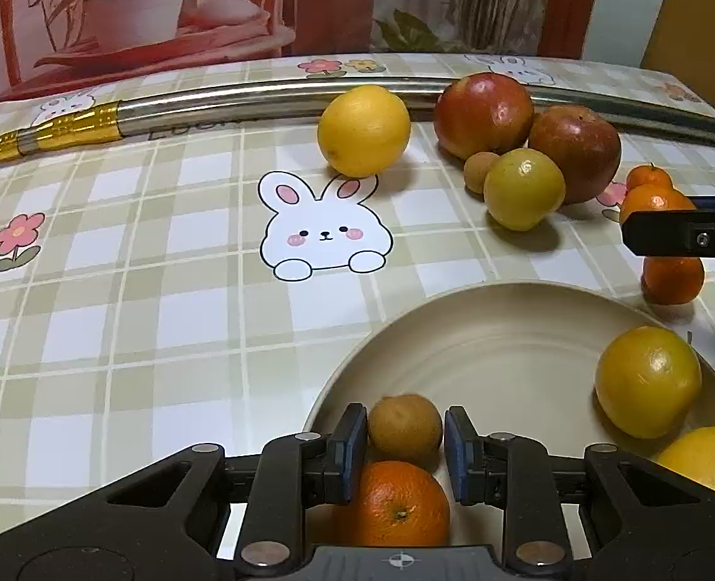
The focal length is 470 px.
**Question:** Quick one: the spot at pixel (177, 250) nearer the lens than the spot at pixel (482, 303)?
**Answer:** no

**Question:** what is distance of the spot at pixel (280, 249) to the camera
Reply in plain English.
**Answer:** The camera is 24.6 centimeters from the spot at pixel (280, 249).

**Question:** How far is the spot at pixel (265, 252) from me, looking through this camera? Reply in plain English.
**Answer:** Somewhere near 24.4 centimeters.

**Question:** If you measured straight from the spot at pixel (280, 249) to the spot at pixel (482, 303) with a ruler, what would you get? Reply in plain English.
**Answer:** Around 11.0 centimeters, point to point.

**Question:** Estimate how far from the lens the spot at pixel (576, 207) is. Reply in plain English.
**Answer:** About 28.3 centimeters.

